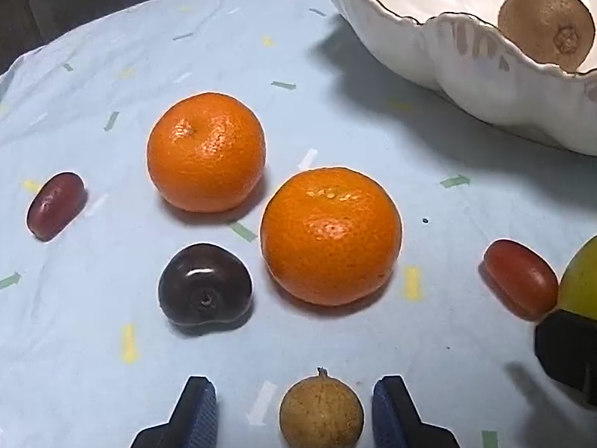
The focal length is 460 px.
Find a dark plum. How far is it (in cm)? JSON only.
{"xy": [205, 286], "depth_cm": 13.7}
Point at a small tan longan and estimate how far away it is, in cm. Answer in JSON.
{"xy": [320, 418], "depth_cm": 10.9}
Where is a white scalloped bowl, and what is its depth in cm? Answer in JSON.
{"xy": [584, 113], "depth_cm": 13.7}
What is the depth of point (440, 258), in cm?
15.9
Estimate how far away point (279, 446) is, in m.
0.122
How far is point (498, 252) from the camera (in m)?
0.144
